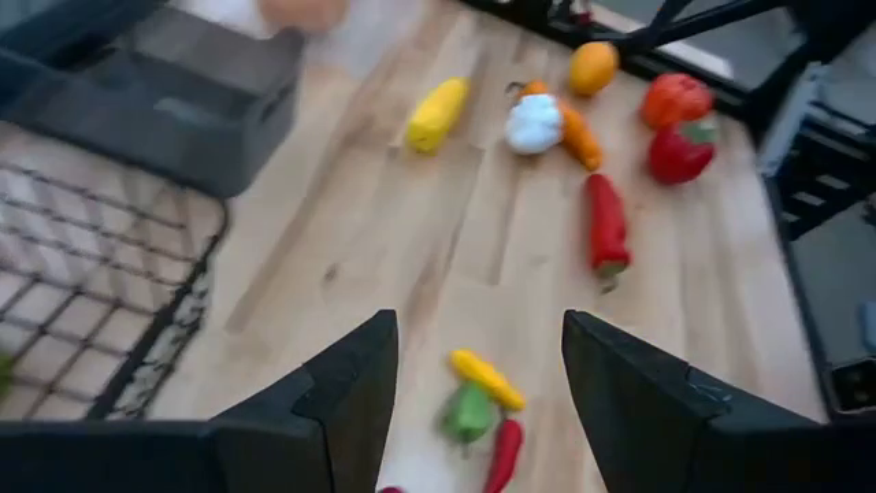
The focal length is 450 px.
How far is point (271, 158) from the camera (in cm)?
37.9
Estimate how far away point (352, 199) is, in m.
0.379
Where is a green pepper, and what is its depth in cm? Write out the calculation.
Location: (470, 418)
Edges: (449, 436), (486, 394)
Size in pixels = √((486 - 449)² + (436 - 394)²) = 56 px
Real size ≈ 3.6 cm
Depth = focal length · real size / size in pixels = 450 · 3.6 / 56 = 28.9 cm
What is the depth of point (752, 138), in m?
0.632
